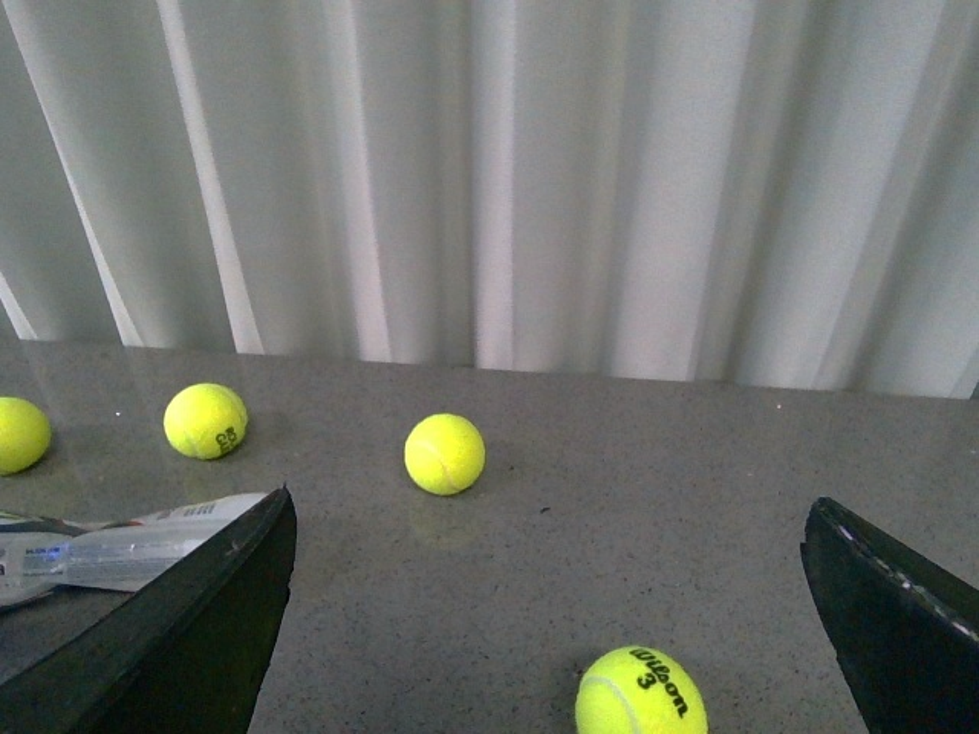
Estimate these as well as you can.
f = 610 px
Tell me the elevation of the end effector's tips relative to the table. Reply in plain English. The tool tip's height over the table is 11.1 inches.
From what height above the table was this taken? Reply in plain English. The camera is 13.8 inches above the table.
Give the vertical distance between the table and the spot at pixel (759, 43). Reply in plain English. Measured up from the table, the spot at pixel (759, 43) is at 13.5 inches.
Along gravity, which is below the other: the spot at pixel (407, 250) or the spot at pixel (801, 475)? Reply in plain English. Of the spot at pixel (407, 250) and the spot at pixel (801, 475), the spot at pixel (801, 475) is lower.
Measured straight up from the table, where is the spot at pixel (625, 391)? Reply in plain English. Measured up from the table, the spot at pixel (625, 391) is at 0.0 inches.
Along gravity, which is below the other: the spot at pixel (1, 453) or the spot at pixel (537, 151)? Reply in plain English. The one that's lower is the spot at pixel (1, 453).
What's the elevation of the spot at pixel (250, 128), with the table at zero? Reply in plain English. Relative to the table, the height of the spot at pixel (250, 128) is 10.4 inches.
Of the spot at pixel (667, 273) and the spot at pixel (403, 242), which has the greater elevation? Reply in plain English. Of the spot at pixel (667, 273) and the spot at pixel (403, 242), the spot at pixel (403, 242) is higher.
